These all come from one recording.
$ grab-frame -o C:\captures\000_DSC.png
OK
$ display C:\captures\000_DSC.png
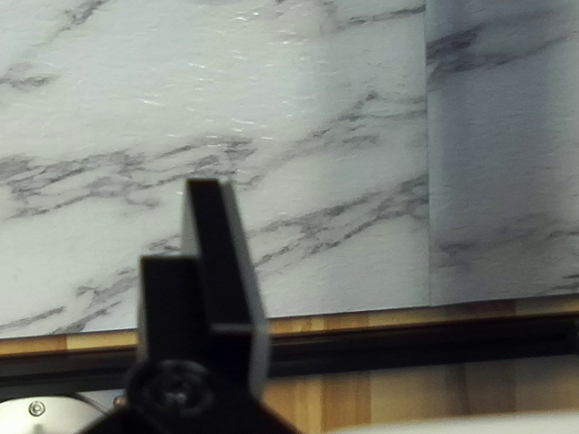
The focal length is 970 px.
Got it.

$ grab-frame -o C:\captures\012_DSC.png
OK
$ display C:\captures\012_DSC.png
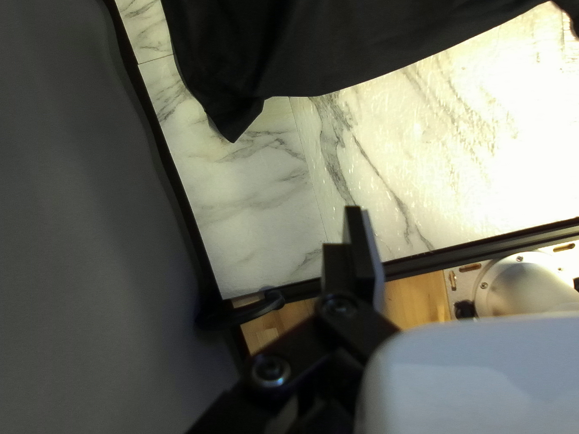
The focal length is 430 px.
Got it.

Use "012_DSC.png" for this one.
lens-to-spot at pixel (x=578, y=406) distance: 2.5 inches.
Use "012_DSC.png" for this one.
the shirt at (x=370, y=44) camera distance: 18.9 inches.
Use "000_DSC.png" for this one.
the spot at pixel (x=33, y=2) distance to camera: 20.1 inches.
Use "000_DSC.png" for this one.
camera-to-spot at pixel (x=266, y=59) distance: 21.6 inches.
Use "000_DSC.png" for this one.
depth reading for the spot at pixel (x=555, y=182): 23.8 inches.
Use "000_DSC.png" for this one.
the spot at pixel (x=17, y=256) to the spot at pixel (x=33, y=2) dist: 5.7 inches.
